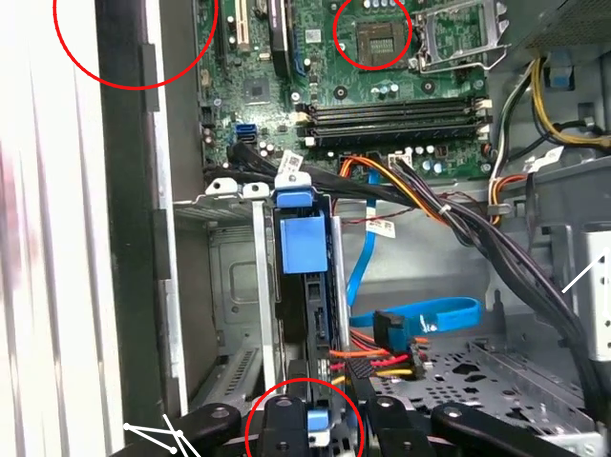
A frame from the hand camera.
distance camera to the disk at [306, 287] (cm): 18.6
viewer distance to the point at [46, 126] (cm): 34.4
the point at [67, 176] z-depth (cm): 34.3
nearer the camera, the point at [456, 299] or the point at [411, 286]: point at [456, 299]
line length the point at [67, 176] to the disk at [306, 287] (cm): 27.9
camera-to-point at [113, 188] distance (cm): 16.5
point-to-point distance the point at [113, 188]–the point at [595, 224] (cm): 25.6
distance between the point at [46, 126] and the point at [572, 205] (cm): 42.4
